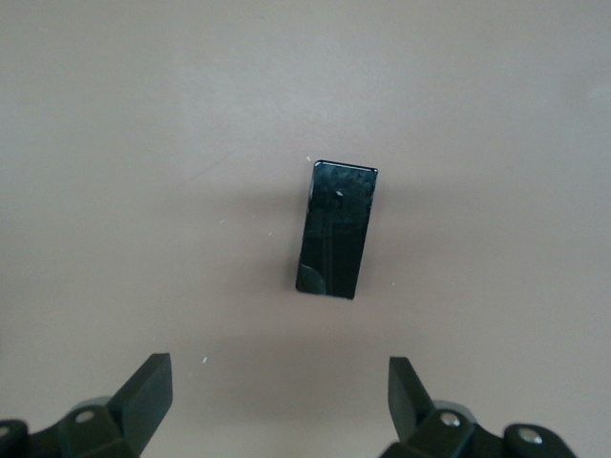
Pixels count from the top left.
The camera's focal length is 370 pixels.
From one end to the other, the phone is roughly 15 cm.
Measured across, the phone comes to 7 cm.
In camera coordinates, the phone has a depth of 42 cm.
